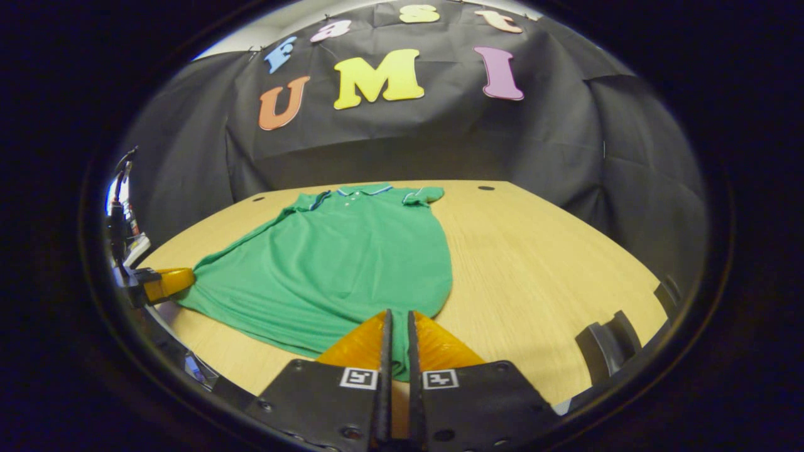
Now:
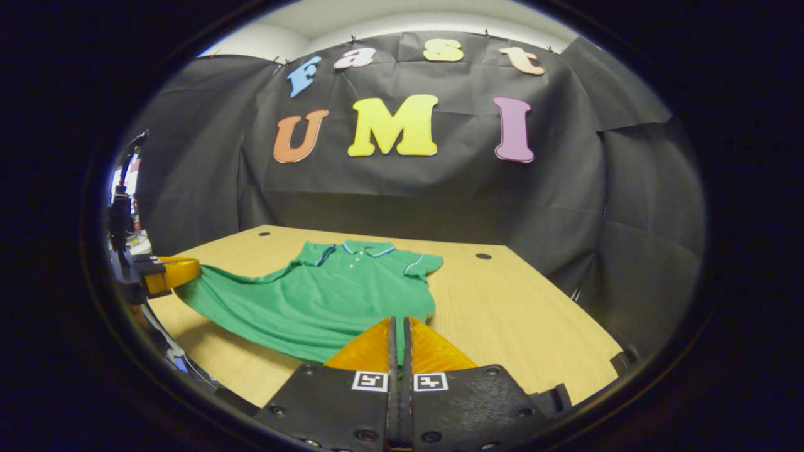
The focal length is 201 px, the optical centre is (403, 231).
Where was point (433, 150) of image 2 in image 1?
[421, 93]
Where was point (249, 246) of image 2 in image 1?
[242, 211]
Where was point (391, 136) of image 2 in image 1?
[376, 86]
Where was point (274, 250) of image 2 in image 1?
[268, 208]
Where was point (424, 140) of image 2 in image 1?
[410, 85]
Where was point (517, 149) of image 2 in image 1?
[505, 88]
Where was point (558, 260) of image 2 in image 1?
[565, 194]
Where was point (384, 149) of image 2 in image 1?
[371, 98]
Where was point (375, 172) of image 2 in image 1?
[364, 119]
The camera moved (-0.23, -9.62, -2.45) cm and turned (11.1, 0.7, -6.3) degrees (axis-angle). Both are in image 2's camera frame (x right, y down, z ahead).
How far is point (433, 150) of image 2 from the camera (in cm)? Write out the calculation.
Same point in image 1: (421, 93)
Lens distortion: too large to triangulate
Depth by eye ≈ 66.6 cm
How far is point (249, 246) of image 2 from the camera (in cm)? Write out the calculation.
Same point in image 1: (242, 211)
Lens distortion: too large to triangulate
Depth by eye ≈ 54.7 cm
